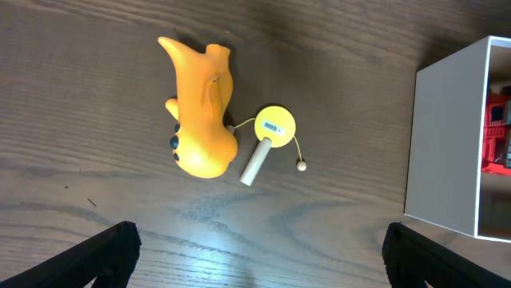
the orange toy animal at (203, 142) approach-axis distance ahead of gripper (m):
0.156
the orange toy animal lateral displacement from the gripper axis (m; count right as positive):
-0.052
